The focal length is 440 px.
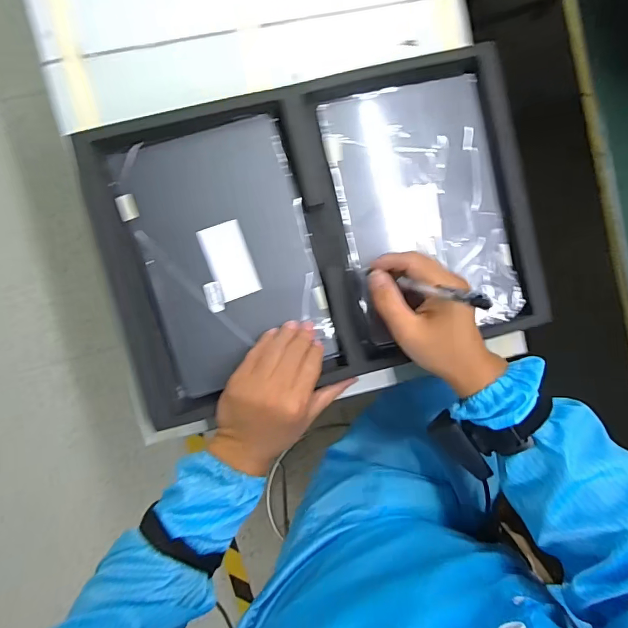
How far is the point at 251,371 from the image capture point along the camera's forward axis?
40.5 cm

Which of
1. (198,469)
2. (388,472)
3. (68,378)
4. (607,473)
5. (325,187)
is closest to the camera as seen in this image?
(607,473)

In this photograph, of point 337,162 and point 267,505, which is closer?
point 337,162

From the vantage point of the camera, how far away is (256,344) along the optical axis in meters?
0.437

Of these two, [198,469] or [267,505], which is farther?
[267,505]

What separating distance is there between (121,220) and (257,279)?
0.146 meters

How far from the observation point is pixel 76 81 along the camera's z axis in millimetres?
455

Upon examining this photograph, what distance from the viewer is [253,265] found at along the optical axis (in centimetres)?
45.4

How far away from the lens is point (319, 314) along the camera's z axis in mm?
461

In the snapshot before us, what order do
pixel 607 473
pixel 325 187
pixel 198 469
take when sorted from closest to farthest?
pixel 607 473 < pixel 198 469 < pixel 325 187

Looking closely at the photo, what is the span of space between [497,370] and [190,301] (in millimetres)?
302

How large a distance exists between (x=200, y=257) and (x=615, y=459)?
0.419 m

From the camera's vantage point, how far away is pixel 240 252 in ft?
1.476

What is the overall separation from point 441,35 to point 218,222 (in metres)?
0.320

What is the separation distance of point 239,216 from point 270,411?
201 millimetres

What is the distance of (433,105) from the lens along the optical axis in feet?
1.556

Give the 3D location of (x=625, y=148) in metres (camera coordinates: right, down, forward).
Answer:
(0.292, -0.154, 0.412)

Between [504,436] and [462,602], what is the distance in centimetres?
13.7

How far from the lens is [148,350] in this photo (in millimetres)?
445

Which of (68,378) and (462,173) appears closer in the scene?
(462,173)

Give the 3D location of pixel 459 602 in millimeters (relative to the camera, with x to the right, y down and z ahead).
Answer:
(115, 228, 333)

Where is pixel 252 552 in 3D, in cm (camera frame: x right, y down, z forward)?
(-14.9, 58.1, 103.7)

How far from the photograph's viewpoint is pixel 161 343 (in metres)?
0.455
